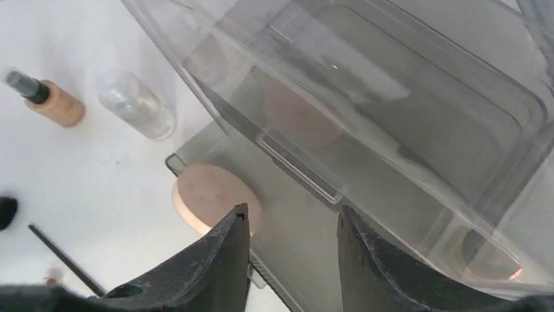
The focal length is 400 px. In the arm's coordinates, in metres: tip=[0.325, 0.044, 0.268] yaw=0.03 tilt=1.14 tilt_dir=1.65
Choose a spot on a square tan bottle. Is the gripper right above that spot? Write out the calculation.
Square tan bottle: pixel (50, 100)
Spot straight below the gripper: (319, 247)
Gap right in the picture ≈ -0.284 m
Gap up in the picture ≈ 0.150 m
Picture right, in the arm's axes = (cos(yaw), sin(yaw)) = (cos(0.03), sin(0.03)) = (1.000, 0.030)
Picture up, in the arm's axes = (-sin(yaw), cos(yaw)) = (-0.030, 1.000)
Move = gap right · picture right + gap up · picture up = -0.284 · (1.000, 0.030) + 0.150 · (-0.030, 1.000) = (-0.288, 0.141) m
Target = tip + move = (0.325, 0.044) + (-0.288, 0.141) = (0.037, 0.185) m
Distance to move = √((-0.288)² + 0.141²) = 0.321 m
Lined up (within 0.02 m)? 0.321 ≥ 0.02, so no
